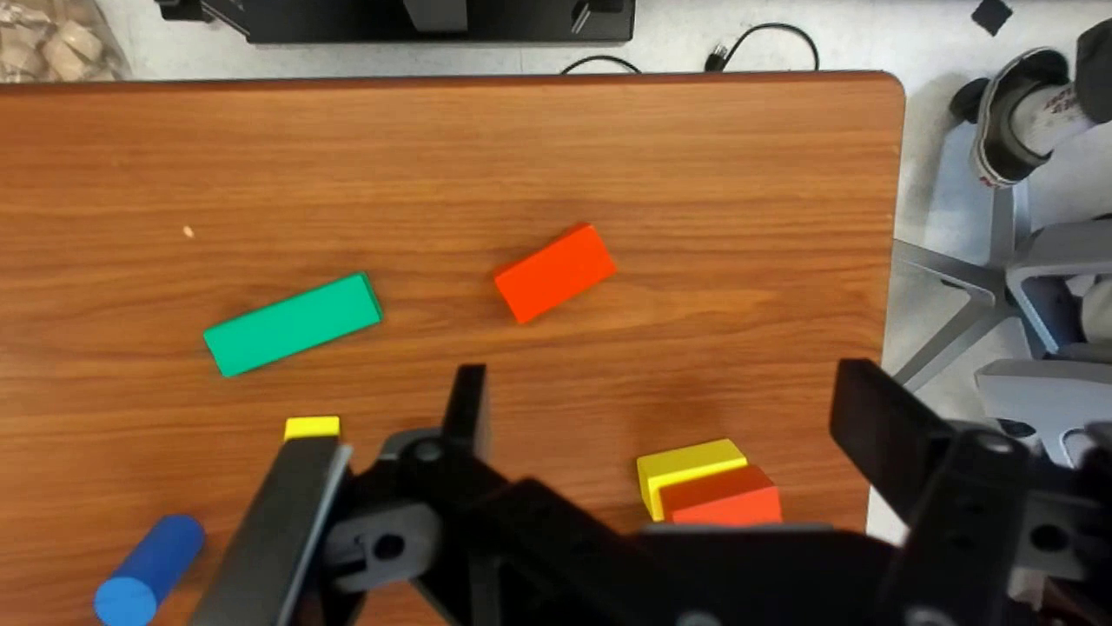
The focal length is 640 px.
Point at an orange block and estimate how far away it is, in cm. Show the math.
Pixel: (553, 275)
Edges: (506, 300), (603, 244)
Size in pixels = sqrt((603 - 506)^2 + (300 - 244)^2) = 112 px
Physical size ≈ 6.0 cm
Distance from the camera = focal length * physical size / size in pixels = 640 * 6.0 / 112 = 34.3 cm
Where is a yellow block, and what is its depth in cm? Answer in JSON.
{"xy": [685, 463], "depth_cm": 39.5}
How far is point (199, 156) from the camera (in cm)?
34.3
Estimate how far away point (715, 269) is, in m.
0.39
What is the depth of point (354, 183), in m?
0.35
